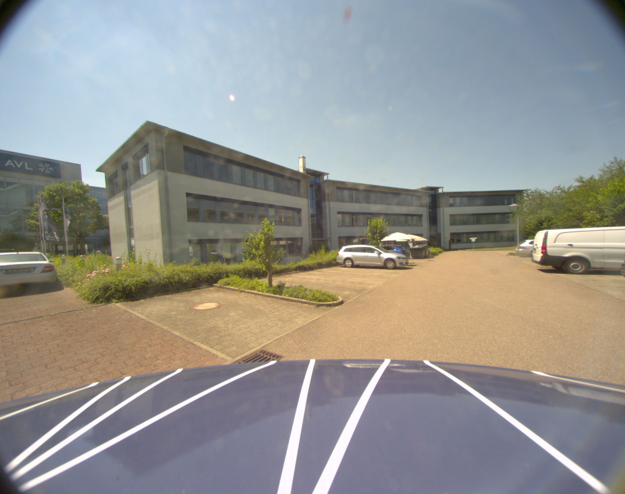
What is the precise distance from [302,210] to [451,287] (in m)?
19.0

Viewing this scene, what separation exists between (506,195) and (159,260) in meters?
51.7

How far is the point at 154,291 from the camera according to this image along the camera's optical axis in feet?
23.0

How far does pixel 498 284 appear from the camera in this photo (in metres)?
7.88

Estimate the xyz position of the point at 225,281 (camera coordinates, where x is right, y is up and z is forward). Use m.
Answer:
(-3.44, -1.35, 8.72)

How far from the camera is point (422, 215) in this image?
36750mm

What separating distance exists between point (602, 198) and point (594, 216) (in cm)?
81

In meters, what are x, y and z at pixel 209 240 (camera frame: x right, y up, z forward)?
(-7.57, 0.49, 16.35)

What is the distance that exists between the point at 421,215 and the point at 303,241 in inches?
910

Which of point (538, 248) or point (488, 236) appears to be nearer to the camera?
point (538, 248)

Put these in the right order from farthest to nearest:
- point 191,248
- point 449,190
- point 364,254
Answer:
point 449,190 → point 191,248 → point 364,254

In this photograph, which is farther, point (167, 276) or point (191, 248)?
point (191, 248)

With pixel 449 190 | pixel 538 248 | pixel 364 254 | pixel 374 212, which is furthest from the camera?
pixel 449 190

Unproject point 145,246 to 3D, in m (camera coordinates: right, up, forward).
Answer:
(-11.78, 0.00, 15.67)

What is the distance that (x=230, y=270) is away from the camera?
905cm

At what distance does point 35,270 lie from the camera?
773 centimetres

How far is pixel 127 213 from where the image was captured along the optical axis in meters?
18.6

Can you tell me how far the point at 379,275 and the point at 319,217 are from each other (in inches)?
738

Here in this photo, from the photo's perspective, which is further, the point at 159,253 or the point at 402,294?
the point at 159,253

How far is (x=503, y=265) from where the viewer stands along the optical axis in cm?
1267

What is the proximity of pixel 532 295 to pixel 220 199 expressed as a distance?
17923 millimetres

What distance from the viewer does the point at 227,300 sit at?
687 centimetres

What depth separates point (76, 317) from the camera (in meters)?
5.30
